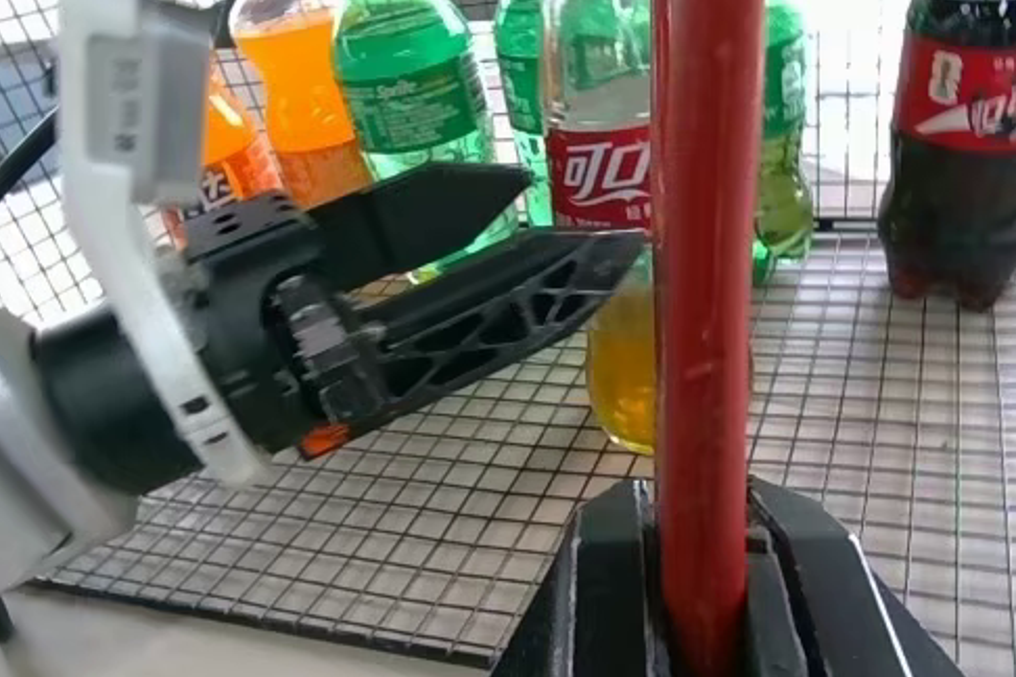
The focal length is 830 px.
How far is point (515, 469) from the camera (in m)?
0.282
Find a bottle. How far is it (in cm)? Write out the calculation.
Position in the image: (404, 55)
Opposite edges: (336, 64), (468, 31)
Apparent size = √((468 - 336)² + (64 - 31)²) = 136 px
Physical size ≈ 5.5 cm
Distance = focal length × physical size / apparent size = 830 × 5.5 / 136 = 33.6 cm
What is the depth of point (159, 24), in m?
0.157
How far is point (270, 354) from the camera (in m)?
0.188
